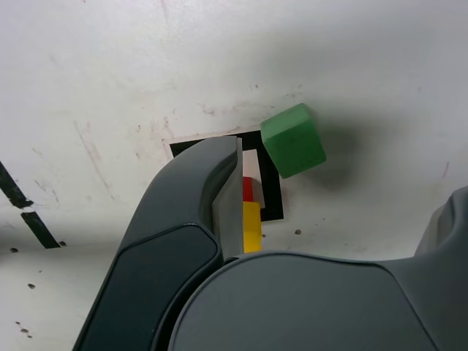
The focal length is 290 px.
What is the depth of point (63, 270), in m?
0.366
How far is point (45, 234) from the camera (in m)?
0.333
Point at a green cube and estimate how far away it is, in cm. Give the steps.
Position in the image: (289, 135)
Endpoints: (280, 113), (304, 170)
Apparent span = √((304 − 280)² + (170 − 113)²) = 62 px
Actual span ≈ 5.1 cm
Distance from the camera = focal length × actual span / apparent span = 290 × 5.1 / 62 = 23.9 cm
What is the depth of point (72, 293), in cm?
39.2
